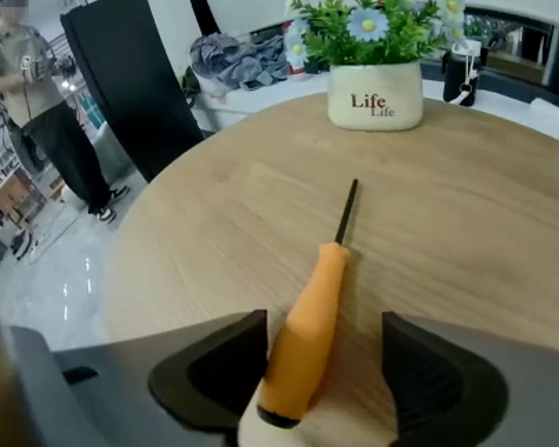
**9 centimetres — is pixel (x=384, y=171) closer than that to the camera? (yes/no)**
no

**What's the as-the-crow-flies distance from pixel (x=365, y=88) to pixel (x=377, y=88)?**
1.4 centimetres

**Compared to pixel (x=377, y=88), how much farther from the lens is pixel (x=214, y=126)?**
117.0 centimetres

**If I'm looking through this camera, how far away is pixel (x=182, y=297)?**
15.2 centimetres

